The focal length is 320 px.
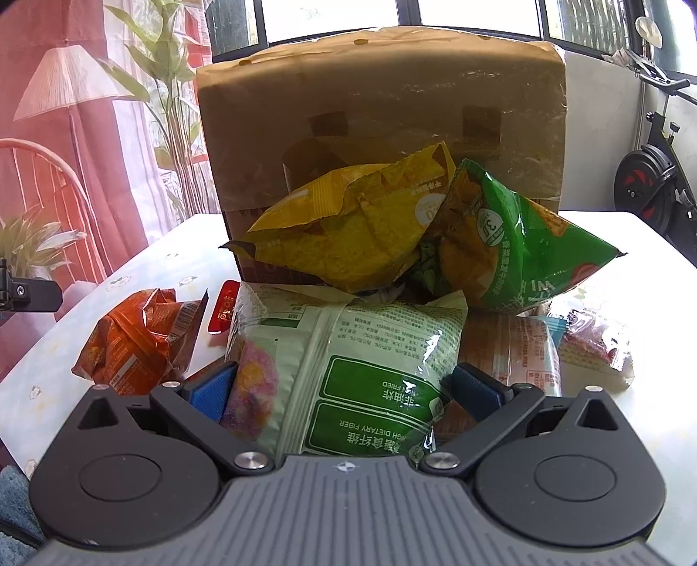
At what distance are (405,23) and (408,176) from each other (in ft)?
5.31

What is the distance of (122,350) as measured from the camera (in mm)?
189

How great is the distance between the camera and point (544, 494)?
4.1cm

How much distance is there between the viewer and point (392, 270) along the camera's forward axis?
6.08 inches

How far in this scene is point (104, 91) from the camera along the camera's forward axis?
38.4 cm

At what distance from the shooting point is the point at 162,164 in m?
0.59

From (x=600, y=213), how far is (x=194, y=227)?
0.76 meters

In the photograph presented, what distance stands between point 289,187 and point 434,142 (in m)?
0.12

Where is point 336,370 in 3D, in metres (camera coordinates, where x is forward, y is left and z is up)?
(0.111, 0.004, -0.028)

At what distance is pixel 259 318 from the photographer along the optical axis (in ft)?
0.44

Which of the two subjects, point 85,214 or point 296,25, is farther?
point 296,25

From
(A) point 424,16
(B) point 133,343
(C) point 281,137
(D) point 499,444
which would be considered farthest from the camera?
(A) point 424,16

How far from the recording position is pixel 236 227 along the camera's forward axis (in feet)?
0.93

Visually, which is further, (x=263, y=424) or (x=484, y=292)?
(x=484, y=292)

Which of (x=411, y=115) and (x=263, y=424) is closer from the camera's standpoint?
(x=263, y=424)

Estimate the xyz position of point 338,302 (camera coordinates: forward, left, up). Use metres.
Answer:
(0.139, 0.004, -0.006)

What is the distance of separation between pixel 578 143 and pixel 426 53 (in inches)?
66.98

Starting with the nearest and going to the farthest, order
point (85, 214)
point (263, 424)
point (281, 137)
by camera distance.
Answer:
point (263, 424) < point (281, 137) < point (85, 214)

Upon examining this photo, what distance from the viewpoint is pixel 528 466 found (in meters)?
0.05

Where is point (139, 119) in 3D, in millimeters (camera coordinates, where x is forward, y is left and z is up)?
(496, 423, 345)

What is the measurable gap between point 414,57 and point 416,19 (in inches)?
60.78

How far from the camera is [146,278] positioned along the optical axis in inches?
16.01

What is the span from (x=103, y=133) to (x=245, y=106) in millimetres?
436
